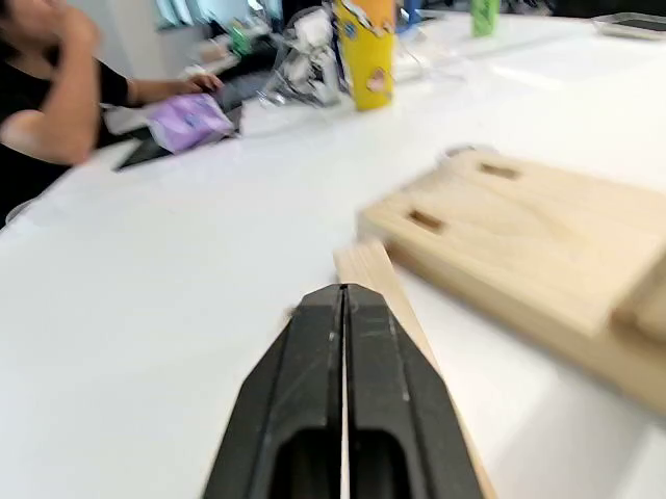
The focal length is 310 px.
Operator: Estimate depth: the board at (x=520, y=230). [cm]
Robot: The camera is 19.5 cm from the board at (x=520, y=230).
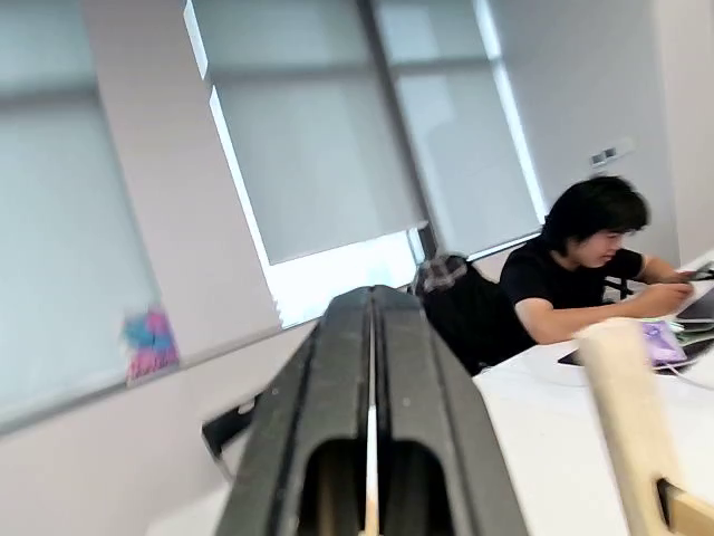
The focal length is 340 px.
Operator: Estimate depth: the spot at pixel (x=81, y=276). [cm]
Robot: The camera is 143.7 cm from the spot at pixel (x=81, y=276).
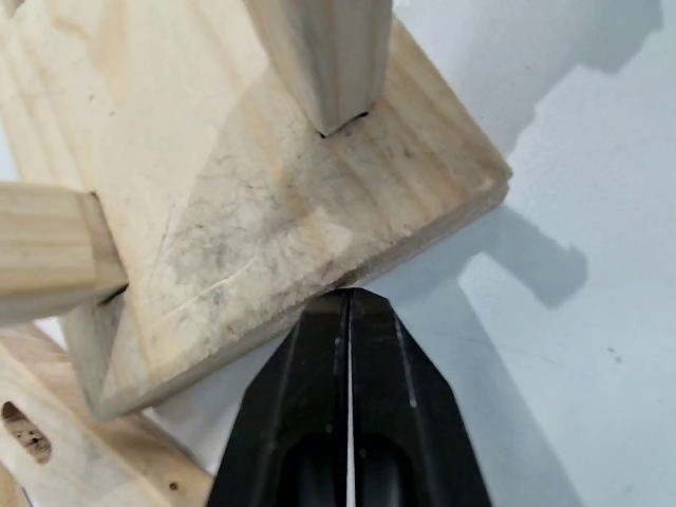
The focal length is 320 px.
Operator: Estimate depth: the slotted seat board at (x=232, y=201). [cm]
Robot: The camera is 9.4 cm from the slotted seat board at (x=232, y=201).
